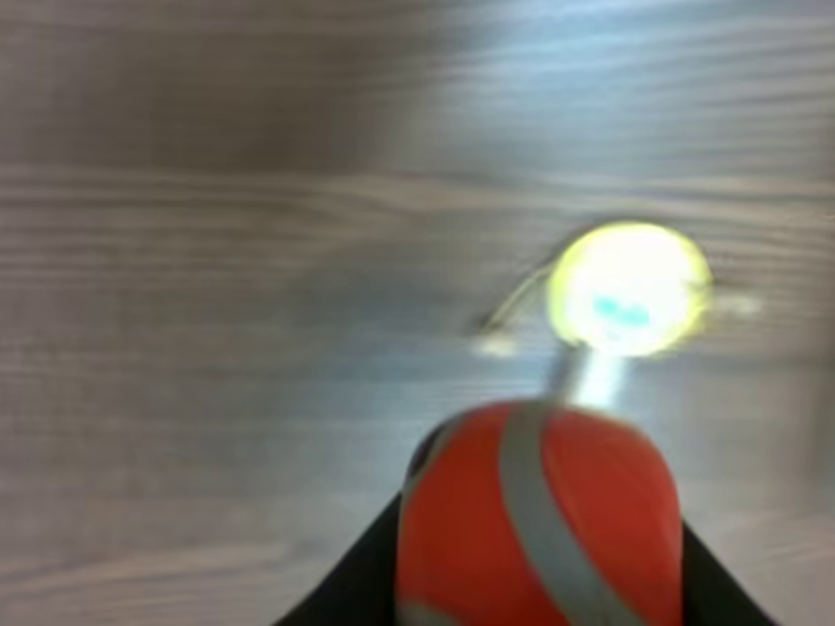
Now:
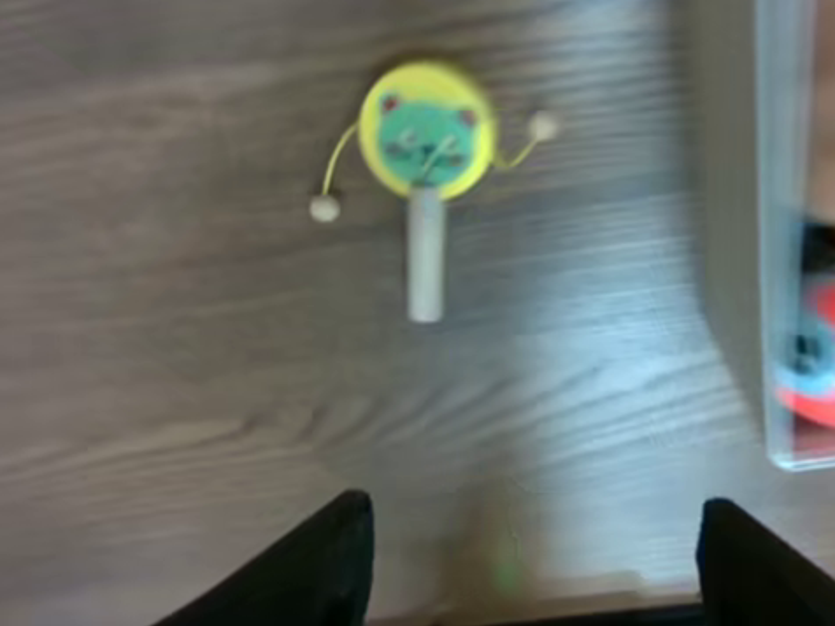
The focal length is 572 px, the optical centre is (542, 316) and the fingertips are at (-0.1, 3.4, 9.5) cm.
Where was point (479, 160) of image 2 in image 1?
[676, 325]
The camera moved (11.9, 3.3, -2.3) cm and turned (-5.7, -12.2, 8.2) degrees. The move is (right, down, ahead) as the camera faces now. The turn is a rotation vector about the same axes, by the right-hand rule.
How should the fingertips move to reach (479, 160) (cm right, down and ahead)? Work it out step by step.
Match in image 1: (676, 325)
Lens distortion: small
With the camera's turn undone = (676, 325) rotated by (5.7, 12.2, -8.2) degrees = (810, 236)
Parallax in x = 810 - 479 = 331 px
Pixels from centre = 810 - 542 = 268 px
Depth = (focal length * move right - pixels from centre * move ahead) / parallax = (572 * 11.9 - 268 * (-2.3)) / 331 = (6806.8 - (-616.4)) / 331 = 7423.2 / 331 = 22.4 cm
Right of the camera = (x - centre x) * depth / focal length = (479 - 542) * 22.4 / 572 = -2.5 cm
Down from the camera = (y - centre y) * depth / focal length = (160 - 316) * 22.4 / 572 = -6.1 cm
Offset = (right, down, depth) - fingertips = (-2.5, -6.1, 22.4) - (-0.1, 3.4, 9.5) = (-2.4, -9.5, 12.9) cm
Would the fingertips close on that exact spot? no
